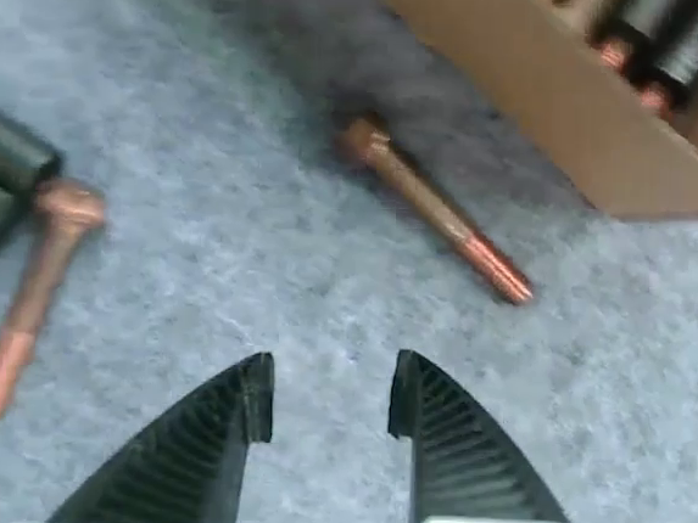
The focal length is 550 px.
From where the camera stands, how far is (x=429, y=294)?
0.566 feet

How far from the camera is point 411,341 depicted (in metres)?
0.172

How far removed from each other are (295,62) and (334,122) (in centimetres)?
2.1

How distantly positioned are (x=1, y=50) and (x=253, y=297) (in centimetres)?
9.8

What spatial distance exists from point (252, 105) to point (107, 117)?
1.61 inches

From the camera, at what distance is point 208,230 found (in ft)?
0.530

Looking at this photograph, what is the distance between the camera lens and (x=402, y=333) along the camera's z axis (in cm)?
17.2

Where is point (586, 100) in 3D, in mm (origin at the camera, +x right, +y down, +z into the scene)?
(54, -37, 130)

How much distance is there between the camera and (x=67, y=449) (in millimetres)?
158

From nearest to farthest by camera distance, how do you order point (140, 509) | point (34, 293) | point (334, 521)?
point (140, 509)
point (34, 293)
point (334, 521)

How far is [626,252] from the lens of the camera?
181 mm

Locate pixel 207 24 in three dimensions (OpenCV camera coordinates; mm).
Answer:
(-41, -68, 159)

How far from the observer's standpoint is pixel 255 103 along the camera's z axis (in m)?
0.162

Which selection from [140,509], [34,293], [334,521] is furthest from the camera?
[334,521]

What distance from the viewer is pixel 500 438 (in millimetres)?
100

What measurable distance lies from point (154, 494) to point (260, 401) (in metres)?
0.032

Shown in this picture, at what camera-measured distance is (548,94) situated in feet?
0.460

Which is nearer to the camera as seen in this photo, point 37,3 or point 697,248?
point 37,3

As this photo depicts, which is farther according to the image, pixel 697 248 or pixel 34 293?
pixel 697 248

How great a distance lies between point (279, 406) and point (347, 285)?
4.2cm

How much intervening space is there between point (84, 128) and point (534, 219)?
0.447 feet

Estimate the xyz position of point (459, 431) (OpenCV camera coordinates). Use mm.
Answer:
(20, 30, 101)

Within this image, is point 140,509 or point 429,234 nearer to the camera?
point 140,509
